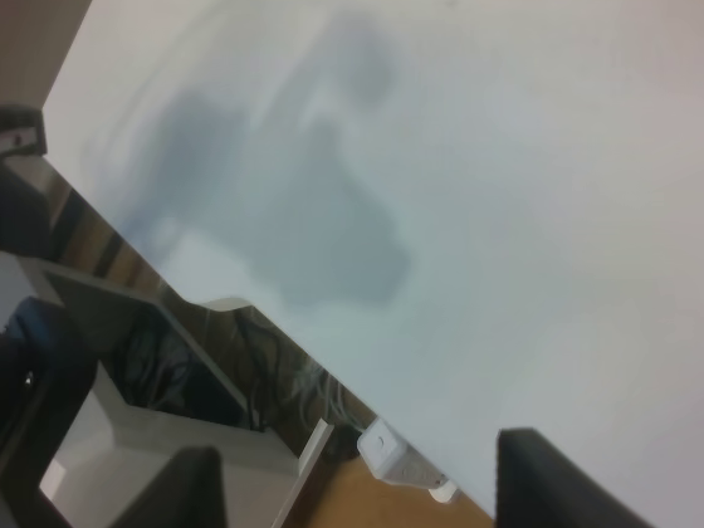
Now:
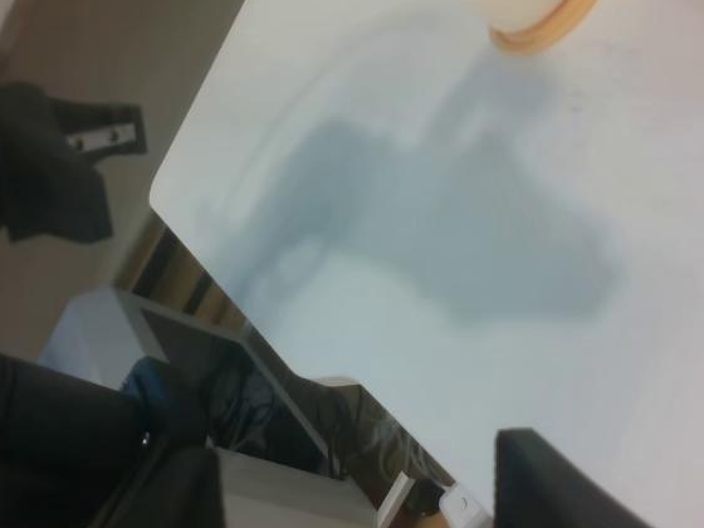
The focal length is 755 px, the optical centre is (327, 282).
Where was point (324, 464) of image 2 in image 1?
[244, 417]
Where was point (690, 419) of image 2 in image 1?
[561, 300]
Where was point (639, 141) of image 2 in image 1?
[512, 34]
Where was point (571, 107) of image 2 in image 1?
[448, 6]
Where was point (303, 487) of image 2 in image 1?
[223, 441]
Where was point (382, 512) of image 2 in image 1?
[303, 459]
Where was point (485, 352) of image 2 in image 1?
[371, 259]
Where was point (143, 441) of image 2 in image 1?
[27, 381]
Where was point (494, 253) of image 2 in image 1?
[378, 160]
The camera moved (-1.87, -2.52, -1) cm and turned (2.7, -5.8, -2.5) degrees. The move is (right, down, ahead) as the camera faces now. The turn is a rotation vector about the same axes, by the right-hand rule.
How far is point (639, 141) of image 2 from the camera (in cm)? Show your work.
Same point in image 1: (512, 34)
Lens distortion: small
Corrected for the turn = (512, 34) rotated by (-2.7, 5.8, 2.5) degrees = (602, 76)
Shift in y = 76 − 141 = -65 px
Pixels from centre = 76 − 282 = -206 px
Depth = (focal length × move down − pixels from centre × move ahead) / shift = (755 × (-2.52) − (-206) × (-1)) / (-65) = (-1902.6 − 206) / (-65) = -2108.6 / (-65) = 32.4 cm
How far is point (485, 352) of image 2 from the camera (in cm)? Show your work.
Same point in image 1: (371, 259)
Lens distortion: small
Corrected for the turn = (371, 259) rotated by (-2.7, 5.8, 2.5) degrees = (449, 298)
Shift in y = 298 − 352 = -54 px
Pixels from centre = 298 − 282 = 16 px
Depth = (focal length × move down − pixels from centre × move ahead) / shift = (755 × (-2.52) − 16 × (-1)) / (-54) = (-1902.6 − (-16)) / (-54) = -1886.6 / (-54) = 34.9 cm
